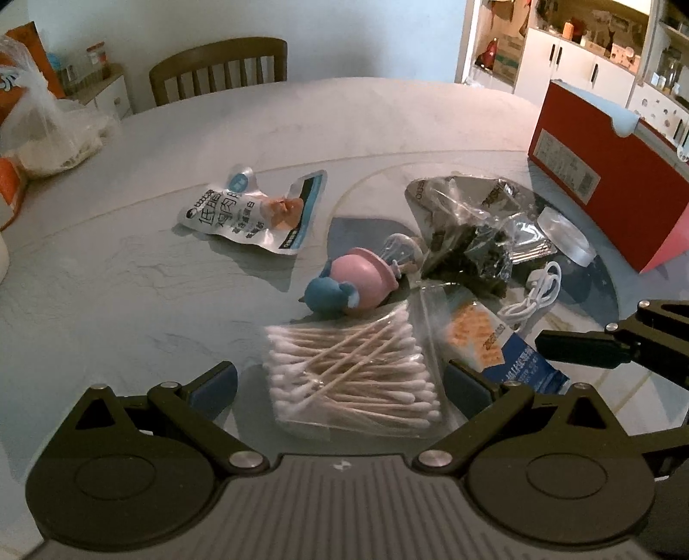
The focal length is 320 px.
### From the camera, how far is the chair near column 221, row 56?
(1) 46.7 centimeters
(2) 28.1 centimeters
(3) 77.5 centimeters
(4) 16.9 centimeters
(3) 77.5 centimeters

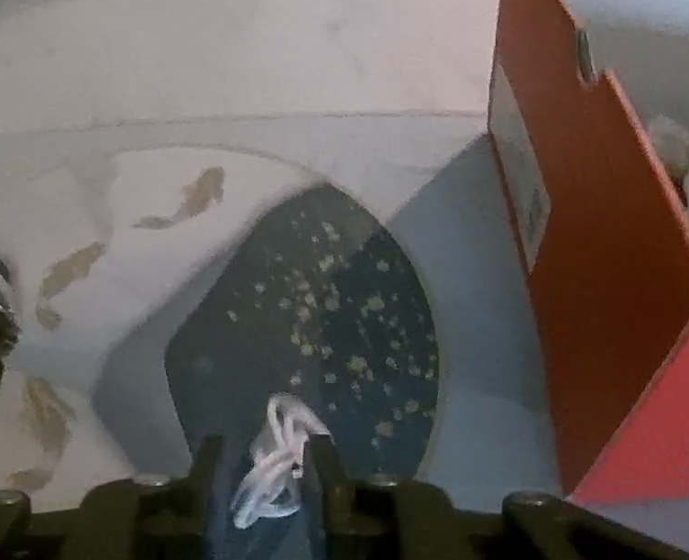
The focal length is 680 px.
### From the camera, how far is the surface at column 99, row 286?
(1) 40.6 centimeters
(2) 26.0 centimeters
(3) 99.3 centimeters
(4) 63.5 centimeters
(2) 26.0 centimeters

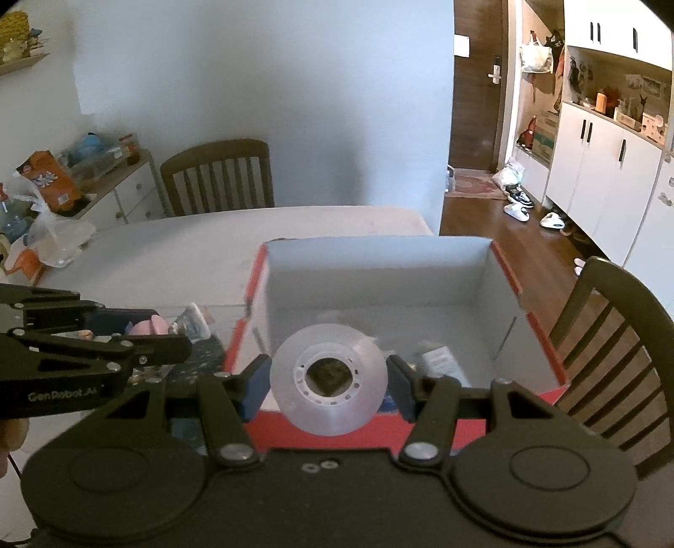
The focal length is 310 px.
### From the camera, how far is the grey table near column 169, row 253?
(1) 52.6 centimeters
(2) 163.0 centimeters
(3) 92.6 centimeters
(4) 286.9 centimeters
(1) 52.6 centimeters

